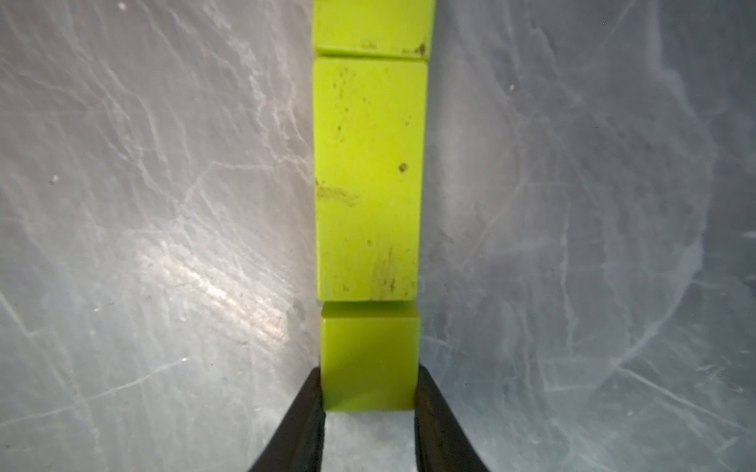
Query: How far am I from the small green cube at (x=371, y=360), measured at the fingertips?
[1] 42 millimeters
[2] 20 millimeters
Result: 2
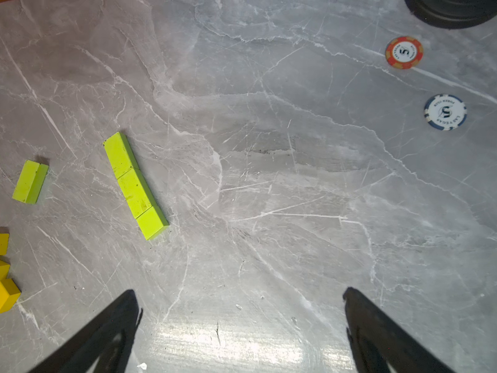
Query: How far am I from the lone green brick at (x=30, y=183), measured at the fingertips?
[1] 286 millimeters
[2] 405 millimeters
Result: 2
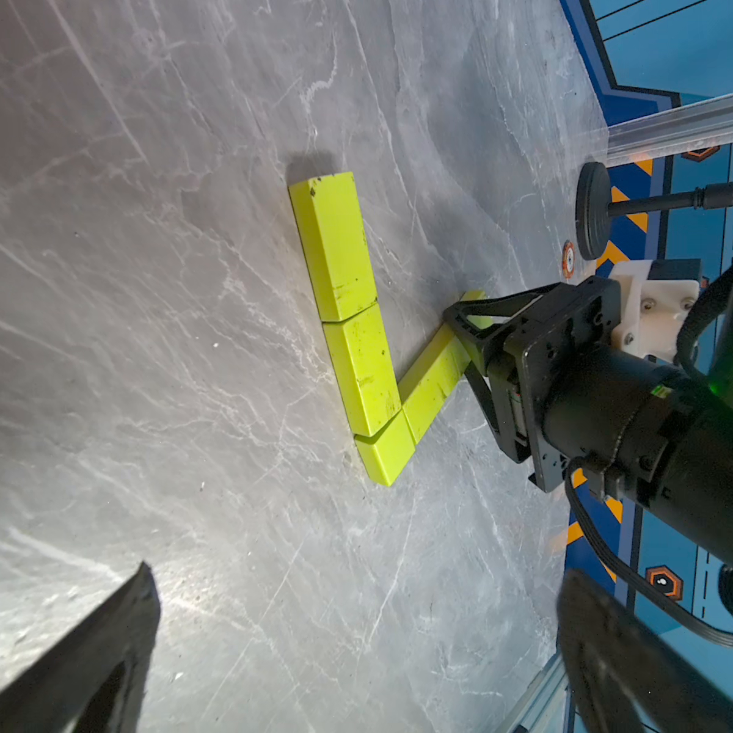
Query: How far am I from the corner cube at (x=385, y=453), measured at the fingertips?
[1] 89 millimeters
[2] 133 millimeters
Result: 2
